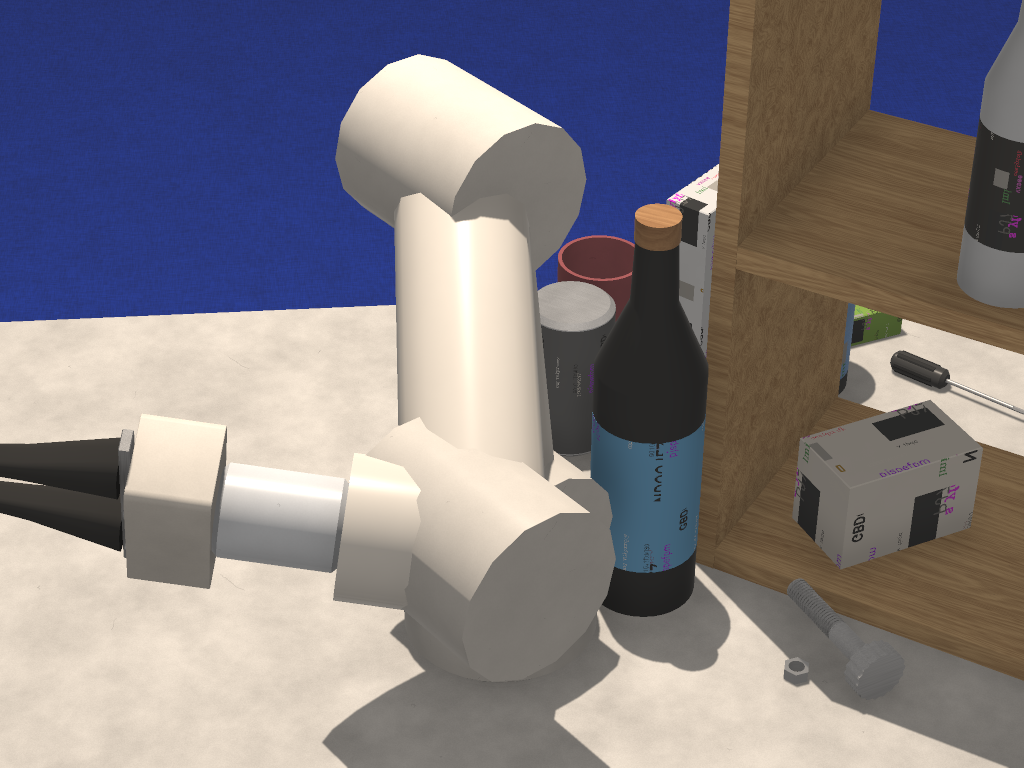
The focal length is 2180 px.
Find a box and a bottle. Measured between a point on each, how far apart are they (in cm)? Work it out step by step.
Box: pixel (886, 483), depth ≈ 150.4 cm
Bottle: pixel (651, 427), depth ≈ 142.2 cm
Difference in the image plane ≈ 17.2 cm
Depth difference = 150.4 - 142.2 = 8.2 cm
Straight-line distance = √(difference in the image plane² + depth difference²) = √(17.2² + 8.2²) = 19.1 cm
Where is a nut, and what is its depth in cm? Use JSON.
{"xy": [796, 666], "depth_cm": 147.0}
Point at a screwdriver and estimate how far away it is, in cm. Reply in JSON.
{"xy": [934, 375], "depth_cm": 173.4}
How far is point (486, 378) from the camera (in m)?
1.164
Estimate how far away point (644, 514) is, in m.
1.464
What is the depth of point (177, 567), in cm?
114.9
